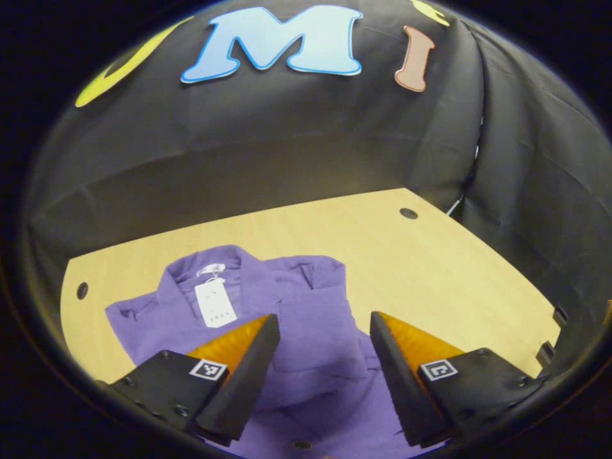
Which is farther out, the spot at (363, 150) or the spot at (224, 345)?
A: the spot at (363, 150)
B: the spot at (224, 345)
A
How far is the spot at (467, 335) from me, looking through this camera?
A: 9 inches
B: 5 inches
A
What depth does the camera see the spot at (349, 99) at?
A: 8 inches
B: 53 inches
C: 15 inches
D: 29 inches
C
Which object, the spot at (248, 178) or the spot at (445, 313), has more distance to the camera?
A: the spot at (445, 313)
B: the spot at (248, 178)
B
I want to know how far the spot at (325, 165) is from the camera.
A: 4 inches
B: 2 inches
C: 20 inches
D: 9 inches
C
